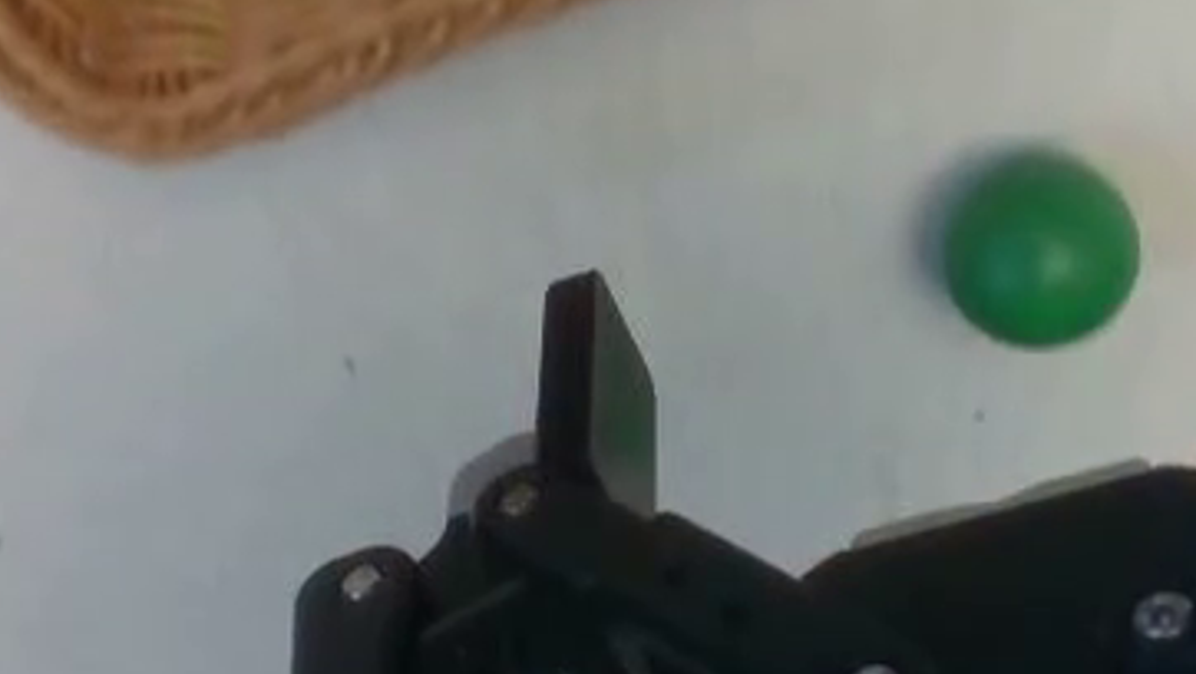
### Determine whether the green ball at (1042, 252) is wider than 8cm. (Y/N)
N

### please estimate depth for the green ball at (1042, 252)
42.5cm

